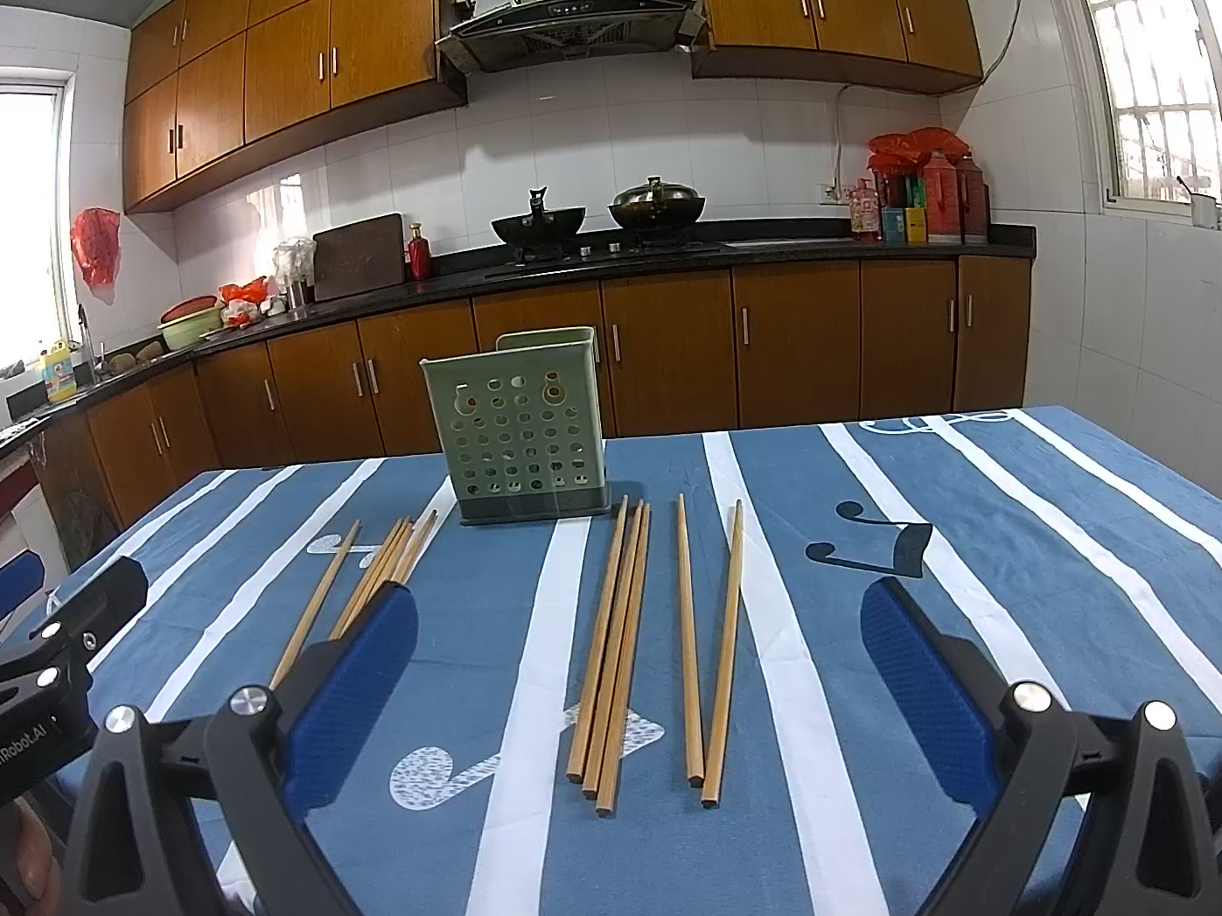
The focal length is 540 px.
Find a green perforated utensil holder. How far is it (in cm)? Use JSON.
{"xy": [519, 409], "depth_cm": 39.9}
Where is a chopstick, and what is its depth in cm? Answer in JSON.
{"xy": [737, 524], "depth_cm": 39.7}
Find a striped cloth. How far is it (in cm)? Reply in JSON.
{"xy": [431, 828], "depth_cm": 17.6}
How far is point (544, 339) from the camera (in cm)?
43.8
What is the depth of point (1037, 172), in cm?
133.9
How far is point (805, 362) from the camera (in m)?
1.60
